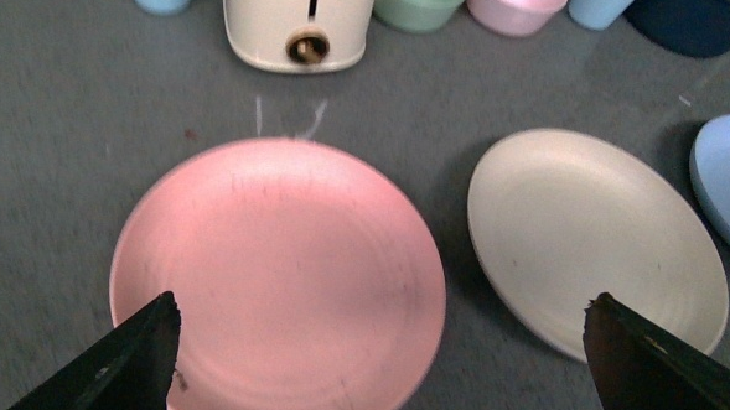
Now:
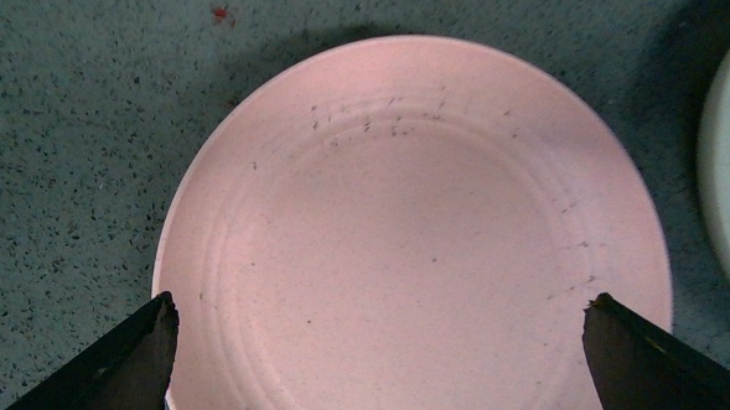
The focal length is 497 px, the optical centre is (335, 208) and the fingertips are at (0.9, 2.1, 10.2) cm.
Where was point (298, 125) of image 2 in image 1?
[221, 185]
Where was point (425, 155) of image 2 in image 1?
[300, 210]
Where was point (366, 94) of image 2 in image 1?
[265, 172]
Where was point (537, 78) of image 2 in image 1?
[367, 172]
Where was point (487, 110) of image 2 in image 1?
[338, 187]
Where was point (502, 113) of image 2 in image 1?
[347, 189]
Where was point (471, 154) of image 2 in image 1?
[328, 211]
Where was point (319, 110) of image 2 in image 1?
[235, 178]
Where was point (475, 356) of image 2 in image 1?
[323, 331]
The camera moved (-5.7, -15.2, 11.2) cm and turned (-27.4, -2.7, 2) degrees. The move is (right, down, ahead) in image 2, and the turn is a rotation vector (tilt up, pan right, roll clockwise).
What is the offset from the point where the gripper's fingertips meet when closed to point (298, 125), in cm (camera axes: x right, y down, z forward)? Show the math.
Match in image 1: (221, 185)
Lens distortion: small
Corrected for the turn = (221, 185) rotated by (27.4, 2.7, -2) degrees = (225, -73)
Shift in y = -73 - 125 = -198 px
Pixels from centre = -73 - 208 = -281 px
Depth = (focal length * move down - pixels from centre * move ahead) / shift = (497 * (-15.2) - (-281) * 11.2) / (-198) = (-7554.4 - (-3147.2)) / (-198) = -4407.2 / (-198) = 22.3 cm
Right of the camera = (x - centre x) * depth / focal length = (298 - 335) * 22.3 / 497 = -1.7 cm
Down from the camera = (y - centre y) * depth / focal length = (125 - 208) * 22.3 / 497 = -3.7 cm
Offset = (right, down, depth) - fingertips = (-1.7, -3.7, 22.3) - (0.9, 2.1, 10.2) = (-2.6, -5.8, 12.1) cm
Between the fingers? no
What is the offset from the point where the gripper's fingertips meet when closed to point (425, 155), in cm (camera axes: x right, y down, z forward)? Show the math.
Match in image 1: (300, 210)
Lens distortion: small
Corrected for the turn = (300, 210) rotated by (27.4, 2.7, -2) degrees = (317, -46)
Shift in y = -46 - 155 = -201 px
Pixels from centre = -46 - 208 = -254 px
Depth = (focal length * move down - pixels from centre * move ahead) / shift = (497 * (-15.2) - (-254) * 11.2) / (-201) = (-7554.4 - (-2844.8)) / (-201) = -4709.6 / (-201) = 23.4 cm
Right of the camera = (x - centre x) * depth / focal length = (425 - 335) * 23.4 / 497 = 4.2 cm
Down from the camera = (y - centre y) * depth / focal length = (155 - 208) * 23.4 / 497 = -2.5 cm
Offset = (right, down, depth) - fingertips = (4.2, -2.5, 23.4) - (0.9, 2.1, 10.2) = (3.3, -4.6, 13.2) cm
Between the fingers? no
